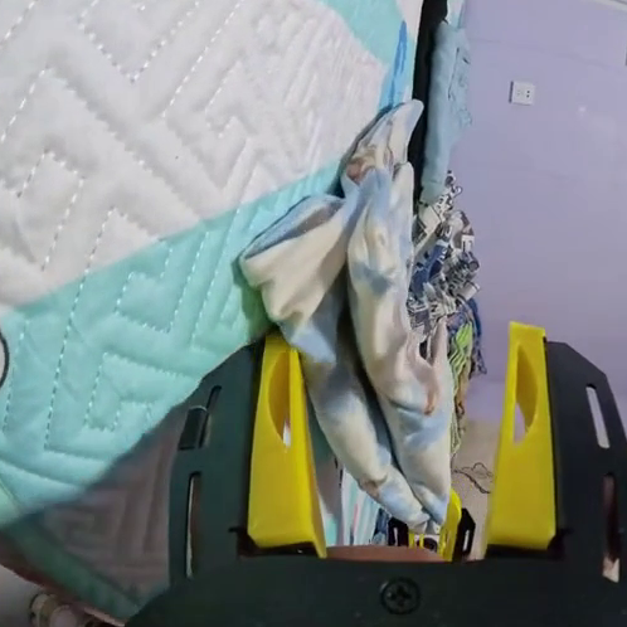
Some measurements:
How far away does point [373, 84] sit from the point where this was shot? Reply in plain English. About 0.30 metres.
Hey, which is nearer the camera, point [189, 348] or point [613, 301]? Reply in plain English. Point [189, 348], I think.
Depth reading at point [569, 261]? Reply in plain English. I'd say 1.54 metres.
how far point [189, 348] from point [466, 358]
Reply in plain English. Close to 1.71 metres.
